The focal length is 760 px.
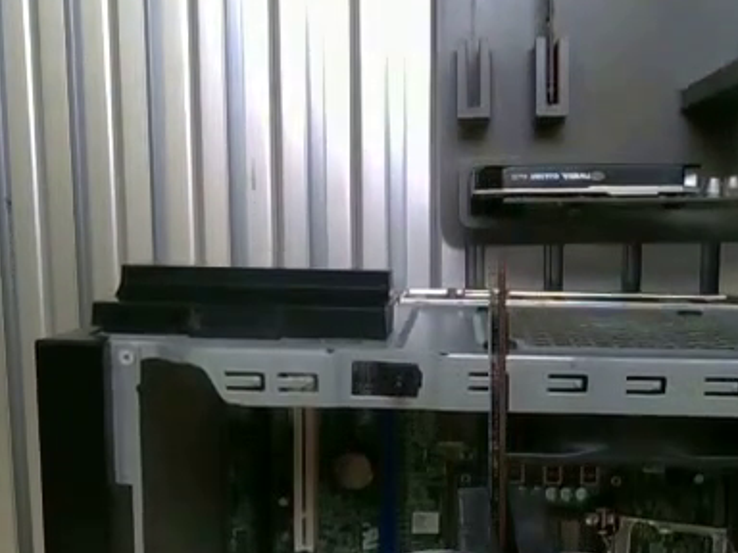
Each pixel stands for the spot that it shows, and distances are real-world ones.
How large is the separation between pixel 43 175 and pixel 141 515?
0.741 feet

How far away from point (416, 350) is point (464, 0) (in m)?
0.214

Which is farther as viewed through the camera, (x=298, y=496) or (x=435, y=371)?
(x=298, y=496)

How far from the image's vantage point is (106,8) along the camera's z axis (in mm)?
389

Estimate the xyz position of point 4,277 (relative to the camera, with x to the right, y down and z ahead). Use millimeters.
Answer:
(-184, 1, 404)

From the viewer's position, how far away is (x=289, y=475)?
14.87 inches

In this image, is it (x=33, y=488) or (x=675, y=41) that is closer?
(x=675, y=41)

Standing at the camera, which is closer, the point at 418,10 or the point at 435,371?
the point at 435,371

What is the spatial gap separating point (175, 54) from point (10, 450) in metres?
0.222

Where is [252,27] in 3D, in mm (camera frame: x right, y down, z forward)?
(-56, -121, 381)

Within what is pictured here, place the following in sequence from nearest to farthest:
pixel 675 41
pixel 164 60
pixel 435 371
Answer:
pixel 435 371
pixel 675 41
pixel 164 60

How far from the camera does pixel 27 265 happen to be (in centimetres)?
40.2

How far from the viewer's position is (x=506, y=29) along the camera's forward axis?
36.1cm

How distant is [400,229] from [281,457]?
128 millimetres

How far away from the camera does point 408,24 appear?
373 mm

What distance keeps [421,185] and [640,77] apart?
11.7cm

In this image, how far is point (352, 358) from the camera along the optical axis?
8.42 inches

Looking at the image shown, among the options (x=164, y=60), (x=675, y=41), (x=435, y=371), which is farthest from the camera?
(x=164, y=60)

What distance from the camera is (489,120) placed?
1.155 ft

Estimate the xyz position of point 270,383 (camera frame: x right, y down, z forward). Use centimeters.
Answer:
(-2.7, 3.0, 21.7)

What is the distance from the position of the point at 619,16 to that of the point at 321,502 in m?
0.278

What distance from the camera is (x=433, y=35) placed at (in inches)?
14.62

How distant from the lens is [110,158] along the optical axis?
0.393 meters
